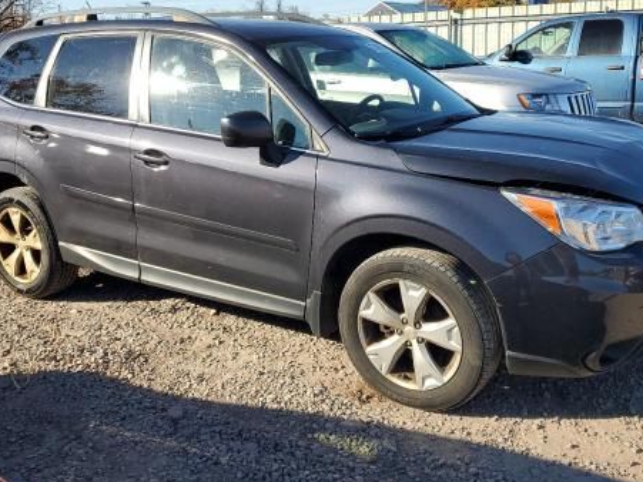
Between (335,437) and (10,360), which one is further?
(10,360)

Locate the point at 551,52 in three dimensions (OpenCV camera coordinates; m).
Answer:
(3.38, -2.78, 10.77)

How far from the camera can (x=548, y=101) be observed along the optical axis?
736 centimetres

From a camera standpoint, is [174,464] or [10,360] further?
[10,360]

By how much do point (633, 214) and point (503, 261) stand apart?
615 mm

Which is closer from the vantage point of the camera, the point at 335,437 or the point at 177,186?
the point at 335,437

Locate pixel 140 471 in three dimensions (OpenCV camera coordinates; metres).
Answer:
(-0.74, 0.94, 3.10)

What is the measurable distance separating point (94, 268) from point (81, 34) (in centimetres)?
147

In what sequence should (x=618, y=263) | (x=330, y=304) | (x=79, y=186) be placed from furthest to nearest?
(x=79, y=186), (x=330, y=304), (x=618, y=263)

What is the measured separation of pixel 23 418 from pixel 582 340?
8.34ft

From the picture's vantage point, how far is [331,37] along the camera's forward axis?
4498 mm

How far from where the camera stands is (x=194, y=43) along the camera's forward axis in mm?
4099

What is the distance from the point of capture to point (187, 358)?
162 inches

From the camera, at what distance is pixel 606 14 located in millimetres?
10305

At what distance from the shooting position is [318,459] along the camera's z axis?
3.14m

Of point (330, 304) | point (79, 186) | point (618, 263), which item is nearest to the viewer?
point (618, 263)

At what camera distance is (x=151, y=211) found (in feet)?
13.6

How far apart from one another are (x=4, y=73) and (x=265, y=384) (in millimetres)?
2937

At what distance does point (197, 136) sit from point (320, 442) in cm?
173

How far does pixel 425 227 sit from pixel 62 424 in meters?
1.88

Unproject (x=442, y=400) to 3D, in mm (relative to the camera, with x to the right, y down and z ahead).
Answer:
(549, 718, 3401)

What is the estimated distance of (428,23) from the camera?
61.9ft

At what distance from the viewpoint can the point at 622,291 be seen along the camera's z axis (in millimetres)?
3036
